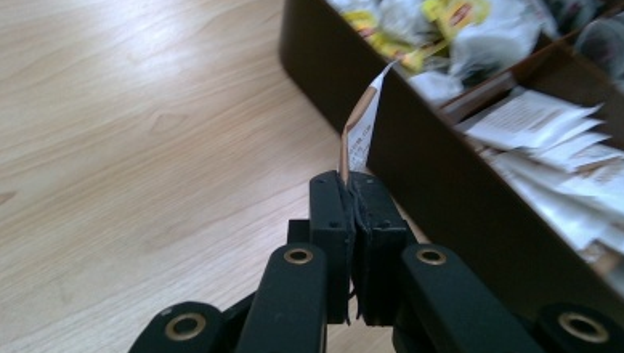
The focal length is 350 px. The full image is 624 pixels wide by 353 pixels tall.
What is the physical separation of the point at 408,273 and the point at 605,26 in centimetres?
24.5

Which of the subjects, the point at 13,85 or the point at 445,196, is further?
the point at 13,85

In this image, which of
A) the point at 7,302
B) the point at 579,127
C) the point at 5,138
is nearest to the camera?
the point at 7,302

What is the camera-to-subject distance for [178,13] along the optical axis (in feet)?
0.748

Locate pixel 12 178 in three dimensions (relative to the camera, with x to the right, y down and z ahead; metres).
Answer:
(-0.136, 0.001, 0.157)

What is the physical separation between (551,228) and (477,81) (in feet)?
0.395

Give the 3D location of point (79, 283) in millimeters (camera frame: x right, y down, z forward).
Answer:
(-96, 44, 142)

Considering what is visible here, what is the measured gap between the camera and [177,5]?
0.231m

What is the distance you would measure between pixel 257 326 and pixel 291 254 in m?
0.021

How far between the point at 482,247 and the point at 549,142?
76 millimetres

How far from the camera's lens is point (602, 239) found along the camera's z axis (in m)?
0.160

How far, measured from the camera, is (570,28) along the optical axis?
25.3 centimetres

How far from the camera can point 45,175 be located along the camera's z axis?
0.161 m

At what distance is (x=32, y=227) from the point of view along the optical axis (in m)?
0.149

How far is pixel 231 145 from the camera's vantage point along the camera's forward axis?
7.36 inches

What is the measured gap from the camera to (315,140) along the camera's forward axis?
0.198 meters

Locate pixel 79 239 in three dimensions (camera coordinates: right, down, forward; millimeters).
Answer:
(-101, 28, 150)

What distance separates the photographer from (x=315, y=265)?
0.069 metres

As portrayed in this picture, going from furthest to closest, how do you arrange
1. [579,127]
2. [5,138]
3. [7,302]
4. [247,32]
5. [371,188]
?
[247,32], [579,127], [5,138], [7,302], [371,188]

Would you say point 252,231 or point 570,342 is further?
point 252,231

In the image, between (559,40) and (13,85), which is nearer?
(13,85)

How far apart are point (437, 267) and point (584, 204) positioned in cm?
14.6

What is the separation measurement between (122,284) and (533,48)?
0.257m
